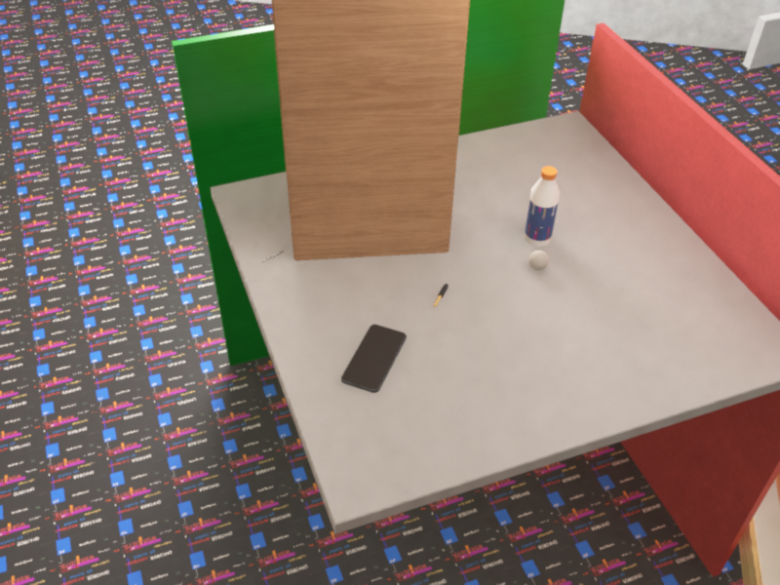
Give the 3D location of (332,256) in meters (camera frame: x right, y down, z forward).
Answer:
(-0.116, -0.072, 1.751)

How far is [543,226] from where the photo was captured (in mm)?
1753

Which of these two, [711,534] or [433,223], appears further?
[711,534]

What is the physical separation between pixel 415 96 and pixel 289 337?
0.495 metres

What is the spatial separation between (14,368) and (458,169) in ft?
4.870

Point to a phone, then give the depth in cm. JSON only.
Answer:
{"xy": [373, 358], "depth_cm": 155.4}

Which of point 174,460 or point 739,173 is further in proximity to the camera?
point 174,460

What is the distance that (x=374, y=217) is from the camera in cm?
169.0

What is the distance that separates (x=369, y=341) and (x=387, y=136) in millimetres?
376

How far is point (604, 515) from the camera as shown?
7.305 ft

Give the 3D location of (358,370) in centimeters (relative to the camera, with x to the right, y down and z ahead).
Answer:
(-5.6, 13.8, 153.4)

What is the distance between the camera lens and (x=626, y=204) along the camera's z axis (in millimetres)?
1895

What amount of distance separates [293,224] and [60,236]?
5.271 ft

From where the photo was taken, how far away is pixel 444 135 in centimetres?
156.9

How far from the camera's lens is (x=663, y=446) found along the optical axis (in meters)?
2.180

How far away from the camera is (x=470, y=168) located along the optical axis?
1982 mm

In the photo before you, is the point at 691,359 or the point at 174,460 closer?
the point at 691,359

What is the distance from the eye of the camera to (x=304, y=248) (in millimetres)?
1727
